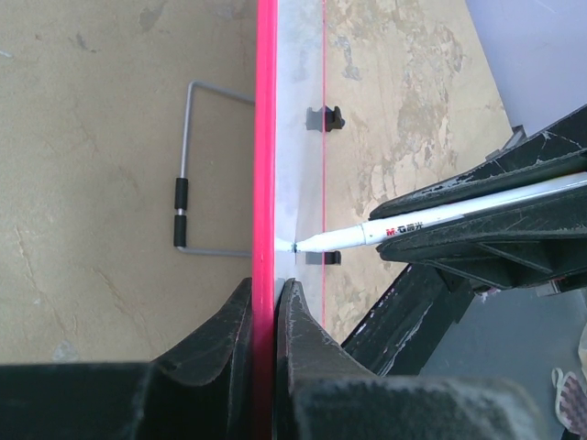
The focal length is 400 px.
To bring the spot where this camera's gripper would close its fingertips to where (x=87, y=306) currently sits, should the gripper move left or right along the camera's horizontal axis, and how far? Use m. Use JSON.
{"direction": "left", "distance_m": 0.147}

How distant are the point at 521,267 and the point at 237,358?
153 mm

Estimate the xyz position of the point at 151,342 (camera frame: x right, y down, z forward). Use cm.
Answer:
(-11.6, 10.1, 32.1)

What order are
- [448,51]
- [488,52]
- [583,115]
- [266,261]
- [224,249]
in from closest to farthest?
[266,261], [583,115], [224,249], [448,51], [488,52]

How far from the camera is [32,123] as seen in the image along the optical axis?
286 mm

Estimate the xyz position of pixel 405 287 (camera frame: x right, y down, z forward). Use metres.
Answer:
(0.148, 0.089, 0.517)

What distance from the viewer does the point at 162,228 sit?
1.103 feet

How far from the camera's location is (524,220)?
0.150m

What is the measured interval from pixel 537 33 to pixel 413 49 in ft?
0.827

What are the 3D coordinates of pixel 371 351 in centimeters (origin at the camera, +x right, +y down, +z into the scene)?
(9.3, 15.6, 46.5)

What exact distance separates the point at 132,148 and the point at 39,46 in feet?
0.318

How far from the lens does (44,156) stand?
0.288m

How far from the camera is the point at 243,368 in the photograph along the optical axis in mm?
99

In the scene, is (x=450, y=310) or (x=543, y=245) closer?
(x=543, y=245)

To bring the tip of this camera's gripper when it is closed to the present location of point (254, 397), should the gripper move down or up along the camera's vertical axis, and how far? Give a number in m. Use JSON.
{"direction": "down", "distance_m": 0.021}

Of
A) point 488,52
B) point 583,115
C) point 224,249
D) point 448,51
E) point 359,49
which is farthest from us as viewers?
point 488,52

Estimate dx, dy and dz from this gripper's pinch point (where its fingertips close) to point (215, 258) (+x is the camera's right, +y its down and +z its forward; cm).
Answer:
(-6.3, 1.0, 21.6)

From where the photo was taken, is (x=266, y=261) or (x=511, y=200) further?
(x=511, y=200)

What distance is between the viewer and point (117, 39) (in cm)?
32.8

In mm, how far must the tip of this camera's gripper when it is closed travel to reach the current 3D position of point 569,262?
126

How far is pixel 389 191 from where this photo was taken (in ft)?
1.713

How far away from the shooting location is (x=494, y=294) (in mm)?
650

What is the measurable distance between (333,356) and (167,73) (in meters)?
0.334

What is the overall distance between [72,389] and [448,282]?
597mm

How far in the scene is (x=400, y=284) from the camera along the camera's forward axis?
1.681 ft

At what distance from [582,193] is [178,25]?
1.147ft

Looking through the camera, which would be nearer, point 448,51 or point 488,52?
point 448,51
